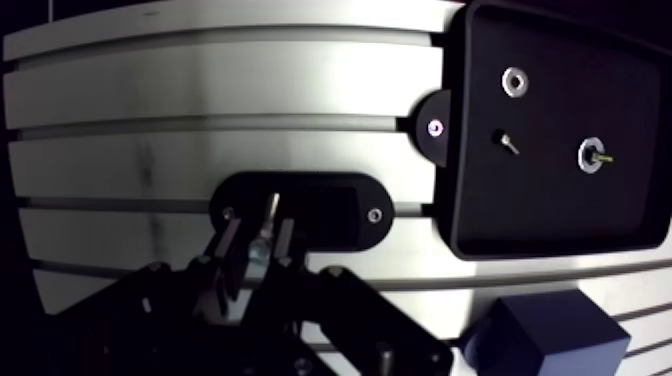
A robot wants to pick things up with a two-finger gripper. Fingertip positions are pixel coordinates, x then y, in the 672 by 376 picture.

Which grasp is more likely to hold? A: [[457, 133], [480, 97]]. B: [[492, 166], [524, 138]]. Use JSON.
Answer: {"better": "B", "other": "misses"}

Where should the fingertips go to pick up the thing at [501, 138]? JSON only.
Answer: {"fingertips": [[486, 158], [520, 129]]}

